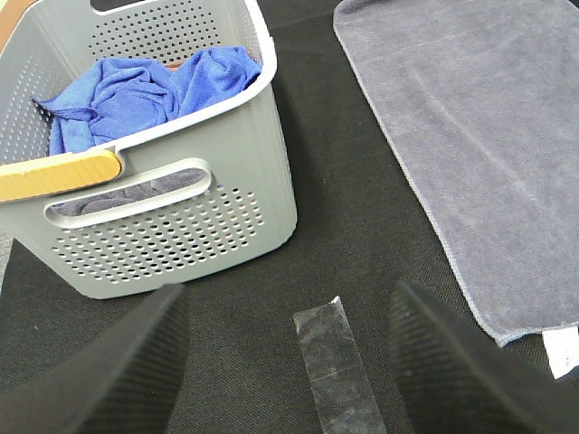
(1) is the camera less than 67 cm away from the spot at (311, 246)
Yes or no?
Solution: yes
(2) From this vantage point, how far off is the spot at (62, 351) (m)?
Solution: ~0.402 m
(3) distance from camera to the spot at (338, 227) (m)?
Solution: ~0.440 m
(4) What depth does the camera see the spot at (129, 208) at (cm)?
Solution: ~32.5 cm
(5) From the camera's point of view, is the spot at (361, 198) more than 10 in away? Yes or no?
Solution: yes
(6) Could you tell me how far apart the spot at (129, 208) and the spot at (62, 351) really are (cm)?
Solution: ~17.3 cm
